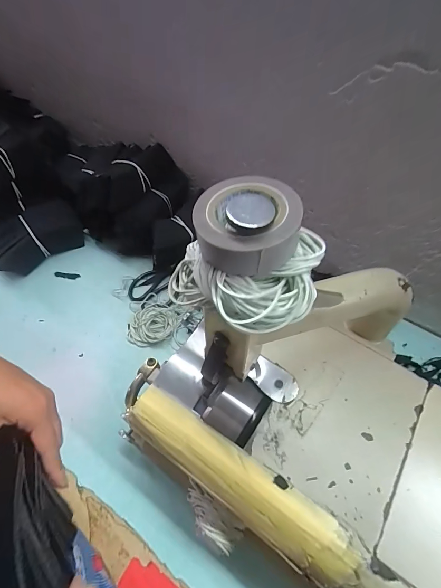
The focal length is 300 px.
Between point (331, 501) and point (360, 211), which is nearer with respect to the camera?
point (331, 501)

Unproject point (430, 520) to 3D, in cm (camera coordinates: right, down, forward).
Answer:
(18.3, 19.7, 26.5)

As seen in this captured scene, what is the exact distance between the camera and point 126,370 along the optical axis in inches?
18.82

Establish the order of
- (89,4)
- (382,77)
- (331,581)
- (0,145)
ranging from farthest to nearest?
1. (0,145)
2. (89,4)
3. (382,77)
4. (331,581)

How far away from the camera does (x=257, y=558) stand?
1.181 ft

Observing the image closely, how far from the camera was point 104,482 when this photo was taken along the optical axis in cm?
40.5

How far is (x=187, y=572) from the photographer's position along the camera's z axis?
354 millimetres

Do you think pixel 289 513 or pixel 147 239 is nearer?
pixel 289 513

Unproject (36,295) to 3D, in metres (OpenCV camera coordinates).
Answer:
(-0.342, 0.002, 0.565)

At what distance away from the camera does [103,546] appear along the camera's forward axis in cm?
36.7

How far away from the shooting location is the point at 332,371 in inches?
13.35

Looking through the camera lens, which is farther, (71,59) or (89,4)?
(71,59)

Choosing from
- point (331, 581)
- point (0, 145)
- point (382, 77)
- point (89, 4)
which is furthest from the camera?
point (0, 145)

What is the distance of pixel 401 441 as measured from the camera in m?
0.299

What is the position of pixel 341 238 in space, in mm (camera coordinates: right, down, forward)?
(196, -89, 492)

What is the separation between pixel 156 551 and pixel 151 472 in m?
0.084

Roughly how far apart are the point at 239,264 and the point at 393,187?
35.6 cm

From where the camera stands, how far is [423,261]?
1.446 feet

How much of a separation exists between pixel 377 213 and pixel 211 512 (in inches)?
17.11

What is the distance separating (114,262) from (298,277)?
0.515 metres

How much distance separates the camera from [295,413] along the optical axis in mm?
313

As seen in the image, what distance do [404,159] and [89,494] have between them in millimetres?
586
